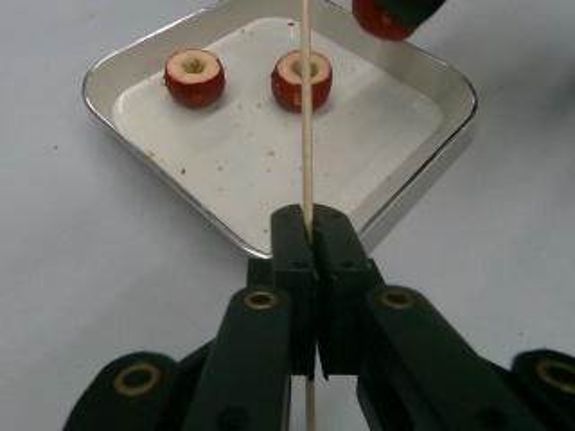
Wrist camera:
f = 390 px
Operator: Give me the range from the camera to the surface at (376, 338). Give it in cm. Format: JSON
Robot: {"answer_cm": 7}
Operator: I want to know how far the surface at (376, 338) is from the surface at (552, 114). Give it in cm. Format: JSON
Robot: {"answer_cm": 22}
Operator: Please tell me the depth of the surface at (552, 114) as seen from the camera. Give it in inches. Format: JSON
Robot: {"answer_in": 9}
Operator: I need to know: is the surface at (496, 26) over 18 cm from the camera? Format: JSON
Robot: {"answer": true}
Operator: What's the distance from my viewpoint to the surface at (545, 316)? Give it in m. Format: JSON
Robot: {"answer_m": 0.15}
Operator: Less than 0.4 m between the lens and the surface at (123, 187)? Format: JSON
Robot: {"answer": true}
